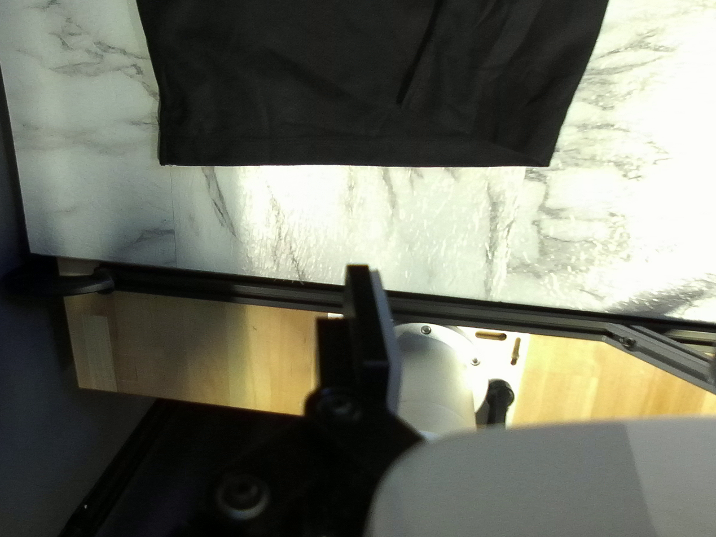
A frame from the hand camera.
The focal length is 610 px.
Please report the distance between the lens and the point at (215, 23). Report lengths in centimetres. -> Looks like 49.5 centimeters.
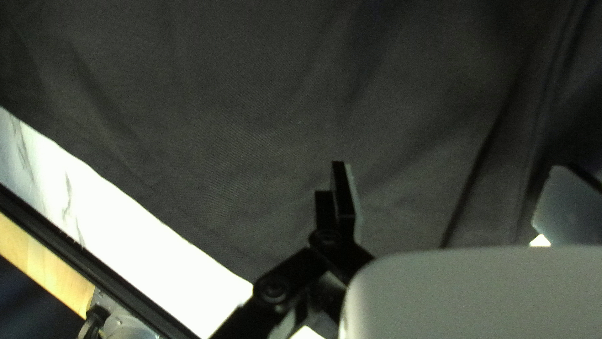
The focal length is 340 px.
Please report the distance between the lens and the point at (368, 236). Report lengths in centimetres. -> Looks like 21.1 centimeters.
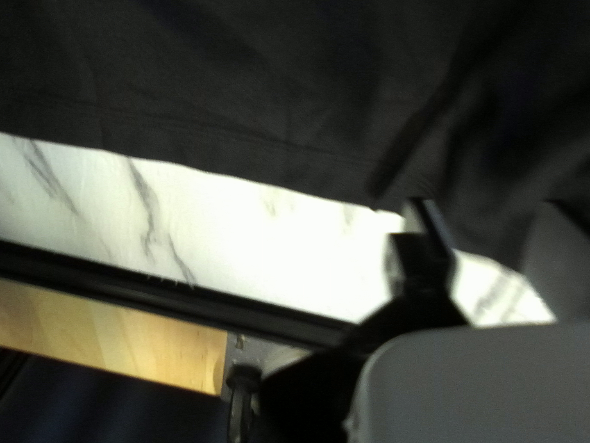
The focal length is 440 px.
Please report the distance between the lens and the point at (123, 245). Report lengths in centimetres. -> Looks like 26.1 centimeters.
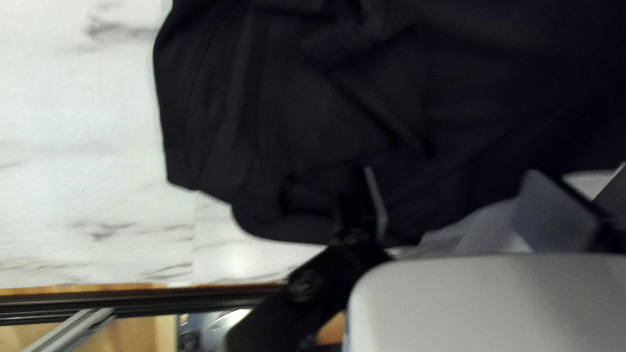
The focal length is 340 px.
Please report the distance between the lens and the point at (389, 123). Report lengths in centimetres. -> Looks like 26.4 centimeters.
